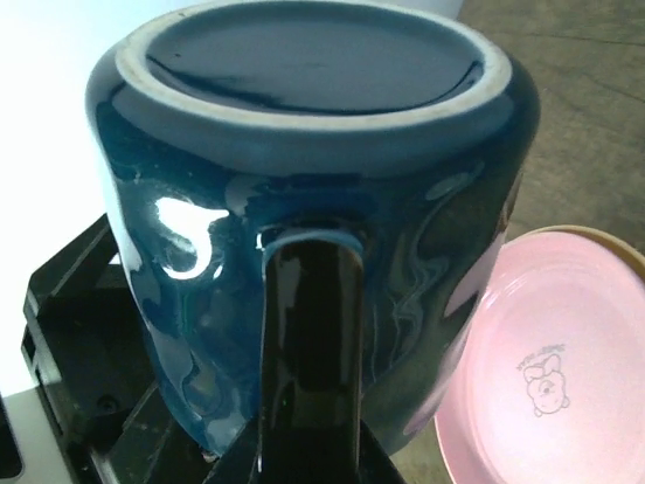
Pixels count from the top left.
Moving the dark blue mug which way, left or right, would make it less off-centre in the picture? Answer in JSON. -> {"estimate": "right"}
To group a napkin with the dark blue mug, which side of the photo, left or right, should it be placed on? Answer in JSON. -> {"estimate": "left"}
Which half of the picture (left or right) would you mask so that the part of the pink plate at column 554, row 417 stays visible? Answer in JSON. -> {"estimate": "left"}
